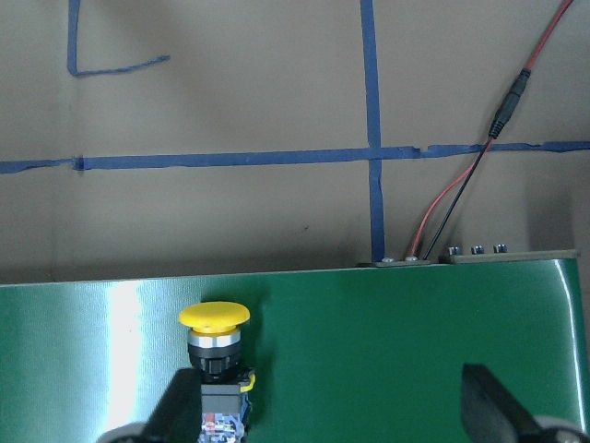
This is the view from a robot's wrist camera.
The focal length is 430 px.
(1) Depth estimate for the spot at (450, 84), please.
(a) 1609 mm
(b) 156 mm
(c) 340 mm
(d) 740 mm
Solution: c
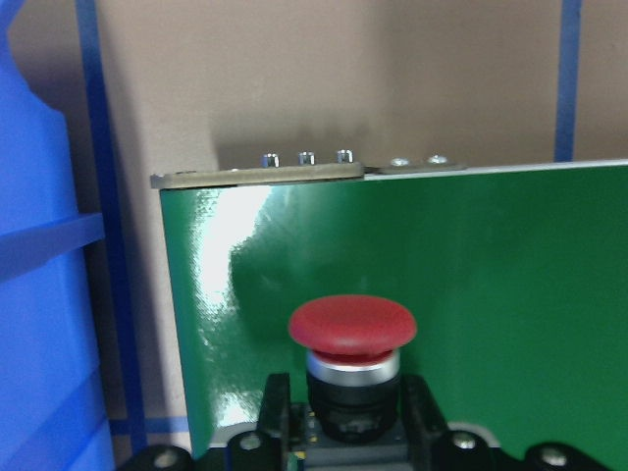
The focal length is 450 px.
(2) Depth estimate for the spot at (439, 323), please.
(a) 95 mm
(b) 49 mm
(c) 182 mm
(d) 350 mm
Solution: c
